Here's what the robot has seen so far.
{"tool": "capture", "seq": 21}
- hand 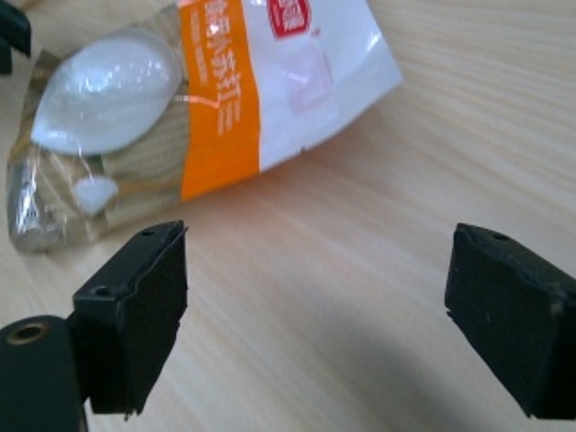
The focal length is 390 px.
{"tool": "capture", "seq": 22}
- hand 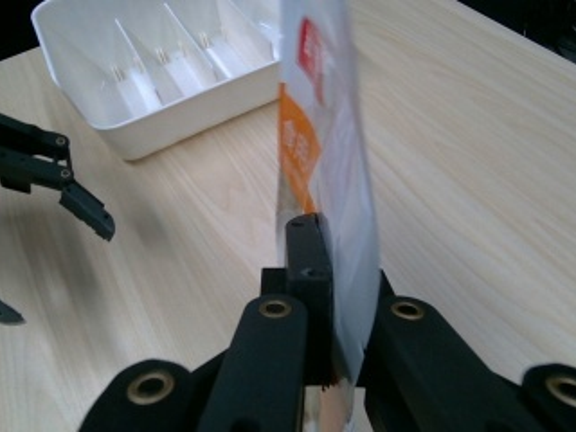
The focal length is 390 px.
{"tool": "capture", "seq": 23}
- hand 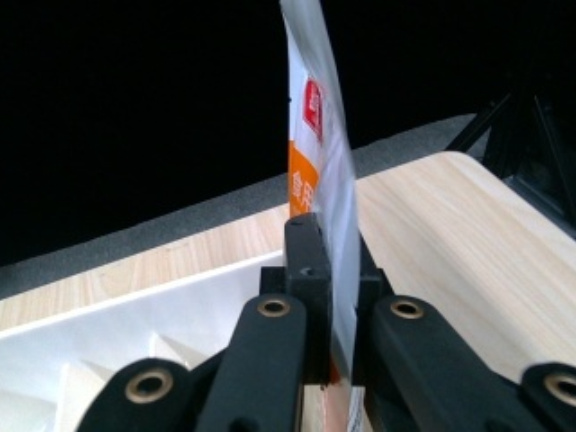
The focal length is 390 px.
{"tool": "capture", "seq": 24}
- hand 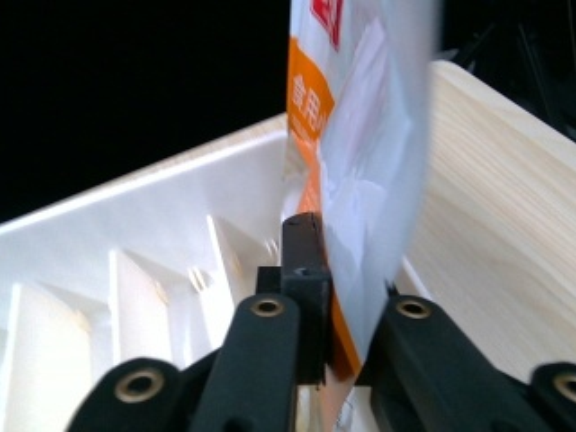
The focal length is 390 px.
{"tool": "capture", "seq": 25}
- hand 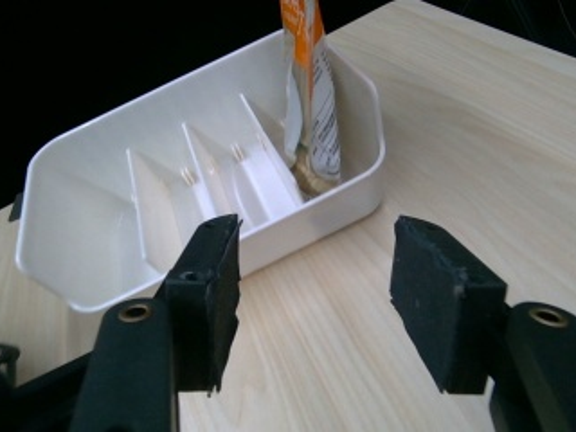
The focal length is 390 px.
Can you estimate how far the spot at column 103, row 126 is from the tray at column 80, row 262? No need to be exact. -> about 4 inches
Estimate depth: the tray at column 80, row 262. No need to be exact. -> about 11 inches
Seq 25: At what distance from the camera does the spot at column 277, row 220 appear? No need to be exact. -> about 9 inches
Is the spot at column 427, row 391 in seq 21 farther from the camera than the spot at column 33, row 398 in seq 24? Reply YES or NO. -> NO
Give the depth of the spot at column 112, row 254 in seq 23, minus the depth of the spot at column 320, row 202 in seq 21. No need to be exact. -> 34 inches
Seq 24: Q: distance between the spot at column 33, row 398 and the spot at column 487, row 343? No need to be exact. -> about 9 inches
